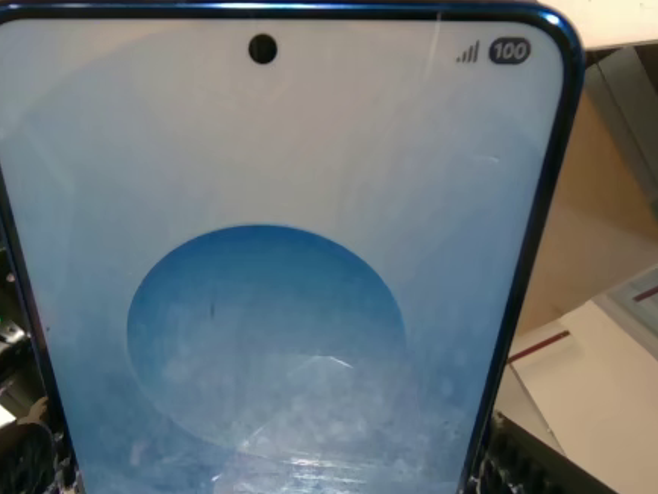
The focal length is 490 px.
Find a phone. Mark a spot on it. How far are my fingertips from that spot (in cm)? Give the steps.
Where the fingertips would meet: at (269, 433), depth ≈ 9.5 cm
Phone: at (275, 161), depth ≈ 6.8 cm
Forward = object depth − fingertip depth = 6.8 − 9.5 = -2.7 cm
Right of the fingertips ≈ 0.1 cm
Down from the fingertips ≈ -4.7 cm
Distance = √(forward² + right² + down²) = √((-2.7)² + 0.1² + (-4.7)²) = 5.4 cm
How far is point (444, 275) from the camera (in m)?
0.075
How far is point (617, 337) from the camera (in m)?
2.565
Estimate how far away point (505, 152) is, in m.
0.066
